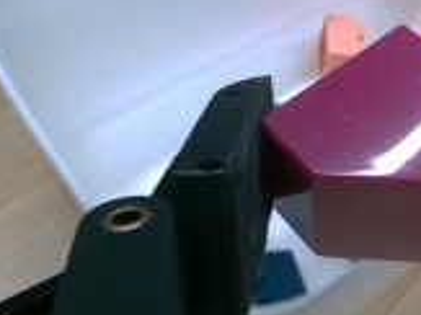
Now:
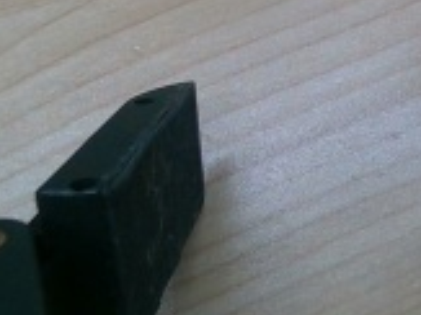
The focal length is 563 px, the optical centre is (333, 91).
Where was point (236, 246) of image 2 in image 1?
out of view
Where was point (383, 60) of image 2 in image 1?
out of view
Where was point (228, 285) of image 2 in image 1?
out of view
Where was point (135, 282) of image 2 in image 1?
on the gripper
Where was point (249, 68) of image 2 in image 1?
out of view
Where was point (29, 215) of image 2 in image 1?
on the gripper
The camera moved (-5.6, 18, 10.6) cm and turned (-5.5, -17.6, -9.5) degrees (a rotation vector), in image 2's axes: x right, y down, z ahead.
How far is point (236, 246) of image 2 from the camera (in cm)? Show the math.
Match in image 1: out of view, so can't triangulate
Estimated depth ≈ 10.0 cm
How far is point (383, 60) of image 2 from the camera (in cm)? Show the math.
Match in image 1: out of view, so can't triangulate
Estimated depth ≈ 11.9 cm
